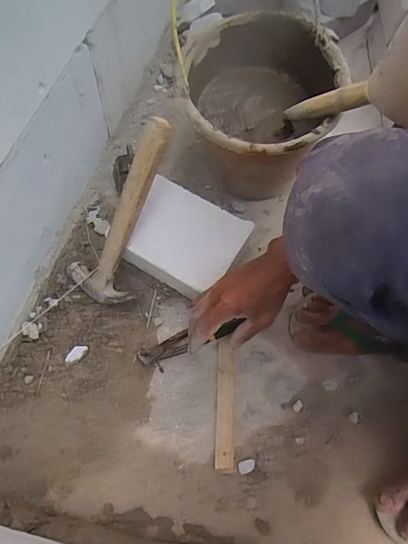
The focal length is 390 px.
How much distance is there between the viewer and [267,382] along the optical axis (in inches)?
23.15

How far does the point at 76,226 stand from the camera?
667mm

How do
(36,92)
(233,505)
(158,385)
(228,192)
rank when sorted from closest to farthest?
1. (36,92)
2. (233,505)
3. (158,385)
4. (228,192)

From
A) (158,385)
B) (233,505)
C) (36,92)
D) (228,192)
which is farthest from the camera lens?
(228,192)

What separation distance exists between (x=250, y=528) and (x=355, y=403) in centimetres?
22.6

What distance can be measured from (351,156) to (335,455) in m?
0.459

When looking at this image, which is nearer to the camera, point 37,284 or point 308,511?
point 308,511

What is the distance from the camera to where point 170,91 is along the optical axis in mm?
819

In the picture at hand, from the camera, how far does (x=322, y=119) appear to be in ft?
1.692

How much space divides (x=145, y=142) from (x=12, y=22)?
1.435 feet

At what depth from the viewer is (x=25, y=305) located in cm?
58.0

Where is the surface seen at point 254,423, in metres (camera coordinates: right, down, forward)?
(0.072, 0.218, 0.564)

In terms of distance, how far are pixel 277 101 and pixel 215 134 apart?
21.0 centimetres

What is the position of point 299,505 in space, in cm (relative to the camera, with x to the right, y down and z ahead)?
(12.6, 30.8, 52.2)

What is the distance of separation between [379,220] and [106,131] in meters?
0.598

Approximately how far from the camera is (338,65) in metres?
0.548

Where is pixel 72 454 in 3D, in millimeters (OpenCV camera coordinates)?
(-182, 252, 539)

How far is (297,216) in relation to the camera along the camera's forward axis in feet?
0.860

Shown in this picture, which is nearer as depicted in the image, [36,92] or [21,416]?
[36,92]

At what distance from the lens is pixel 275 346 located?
2.004ft

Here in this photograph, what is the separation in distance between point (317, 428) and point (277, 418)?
0.193 feet

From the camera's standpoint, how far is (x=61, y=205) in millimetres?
618

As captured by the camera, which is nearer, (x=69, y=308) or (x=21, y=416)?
(x=21, y=416)
